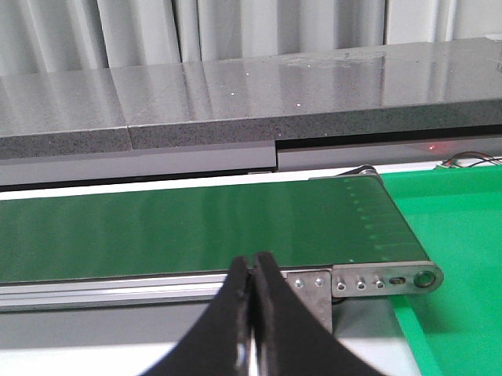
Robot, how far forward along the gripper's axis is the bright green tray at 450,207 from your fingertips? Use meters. It's 0.334 m.
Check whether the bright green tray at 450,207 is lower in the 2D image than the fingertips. No.
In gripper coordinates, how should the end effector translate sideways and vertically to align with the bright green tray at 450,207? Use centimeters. Go 24.0 cm right and 12.7 cm down.
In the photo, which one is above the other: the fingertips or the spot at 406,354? The fingertips appear above the spot at 406,354 in the photo.
